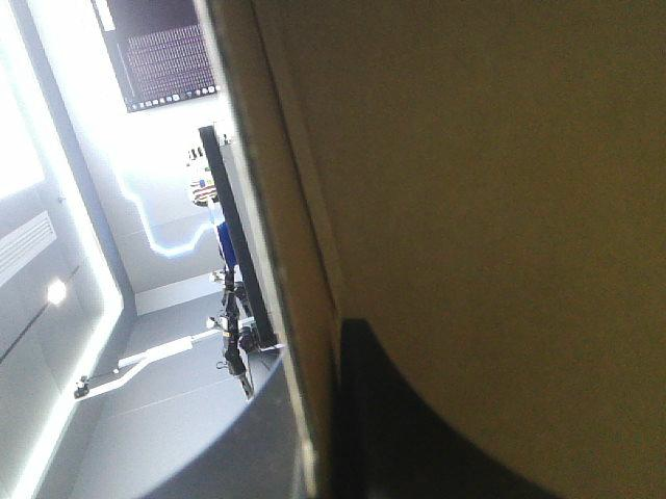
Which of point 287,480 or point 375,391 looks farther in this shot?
point 375,391

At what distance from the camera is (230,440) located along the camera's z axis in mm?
72

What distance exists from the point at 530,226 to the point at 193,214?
3.302 meters

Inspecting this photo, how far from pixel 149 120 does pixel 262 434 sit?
10.495ft

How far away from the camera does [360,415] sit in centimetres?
7.9

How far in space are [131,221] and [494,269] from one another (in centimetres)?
339.3

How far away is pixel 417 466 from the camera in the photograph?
6.4cm

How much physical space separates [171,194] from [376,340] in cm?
328.8

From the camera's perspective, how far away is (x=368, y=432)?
0.073 m

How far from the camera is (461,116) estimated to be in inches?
4.92

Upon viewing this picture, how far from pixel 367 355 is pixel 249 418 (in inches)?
1.10

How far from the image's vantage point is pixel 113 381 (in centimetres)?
123.3

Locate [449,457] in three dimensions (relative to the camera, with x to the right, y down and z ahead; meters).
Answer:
(0.015, 0.030, 0.066)

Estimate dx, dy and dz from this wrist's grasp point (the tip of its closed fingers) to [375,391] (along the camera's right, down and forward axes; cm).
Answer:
(0.6, -0.4, -3.5)

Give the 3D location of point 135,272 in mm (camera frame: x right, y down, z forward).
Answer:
(-1269, 323, 3403)

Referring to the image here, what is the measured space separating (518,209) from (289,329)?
0.238 ft

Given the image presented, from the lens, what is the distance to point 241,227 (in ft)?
2.560

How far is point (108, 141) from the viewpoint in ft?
10.047

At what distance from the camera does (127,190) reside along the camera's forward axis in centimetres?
319.1

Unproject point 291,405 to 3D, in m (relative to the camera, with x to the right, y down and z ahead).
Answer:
(-0.006, 0.029, 0.081)

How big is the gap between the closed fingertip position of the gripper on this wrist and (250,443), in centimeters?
5.1
